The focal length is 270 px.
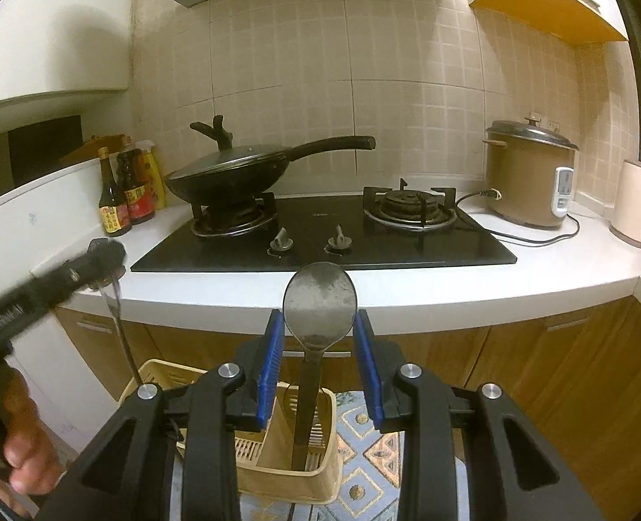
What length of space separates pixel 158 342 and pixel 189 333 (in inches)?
3.94

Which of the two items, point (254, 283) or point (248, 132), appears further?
point (248, 132)

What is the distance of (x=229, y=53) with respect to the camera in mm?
655

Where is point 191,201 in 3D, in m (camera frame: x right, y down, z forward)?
(-0.288, -0.130, 0.554)

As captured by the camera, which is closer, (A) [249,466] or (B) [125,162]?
(A) [249,466]

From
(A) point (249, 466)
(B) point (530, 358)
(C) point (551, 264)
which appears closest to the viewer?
(A) point (249, 466)

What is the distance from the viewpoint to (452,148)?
755 millimetres

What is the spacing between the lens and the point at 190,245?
0.525 meters

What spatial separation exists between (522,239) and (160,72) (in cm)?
118.3

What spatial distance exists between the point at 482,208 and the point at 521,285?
1.237ft

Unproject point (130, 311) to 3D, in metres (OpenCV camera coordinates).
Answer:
(-0.326, 0.089, 0.380)

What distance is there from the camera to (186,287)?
1.284 ft

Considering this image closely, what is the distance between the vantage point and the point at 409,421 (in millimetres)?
65

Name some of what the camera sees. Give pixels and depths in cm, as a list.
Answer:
- dull grey metal spoon (318, 309): 11.9 cm
- caddy (323, 466): 13.4 cm

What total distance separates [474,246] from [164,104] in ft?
3.370

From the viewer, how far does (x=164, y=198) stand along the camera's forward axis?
878mm

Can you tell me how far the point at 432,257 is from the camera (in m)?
0.414

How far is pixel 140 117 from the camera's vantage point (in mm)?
752
